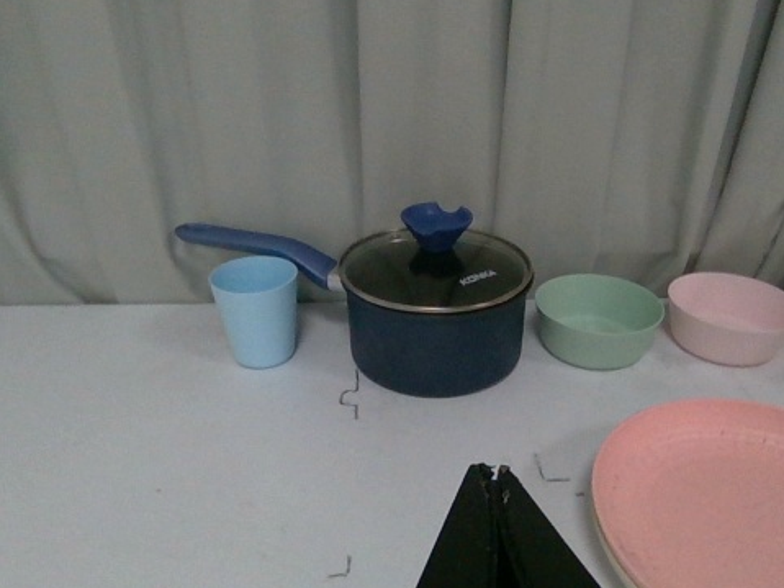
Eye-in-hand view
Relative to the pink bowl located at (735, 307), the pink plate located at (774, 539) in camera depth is closer.
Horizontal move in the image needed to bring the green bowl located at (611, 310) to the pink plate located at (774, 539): right.
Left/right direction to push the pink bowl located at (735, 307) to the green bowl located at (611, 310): left.
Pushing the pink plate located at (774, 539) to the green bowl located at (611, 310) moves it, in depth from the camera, farther
